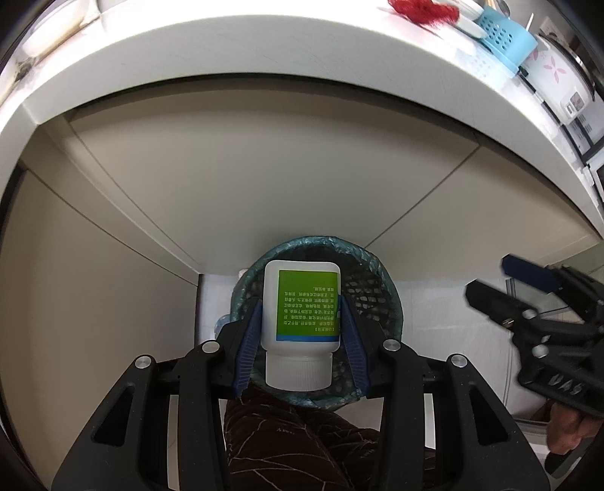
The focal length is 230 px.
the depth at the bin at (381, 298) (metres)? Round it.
Approximately 0.38 m.
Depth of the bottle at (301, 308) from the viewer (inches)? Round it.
Approximately 4 in.
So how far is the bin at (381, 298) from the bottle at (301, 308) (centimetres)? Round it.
Approximately 32 cm.
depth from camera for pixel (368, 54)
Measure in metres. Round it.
Approximately 0.08 m.
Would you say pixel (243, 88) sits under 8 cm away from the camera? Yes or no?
No.
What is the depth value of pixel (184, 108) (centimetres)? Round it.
Approximately 14 cm.
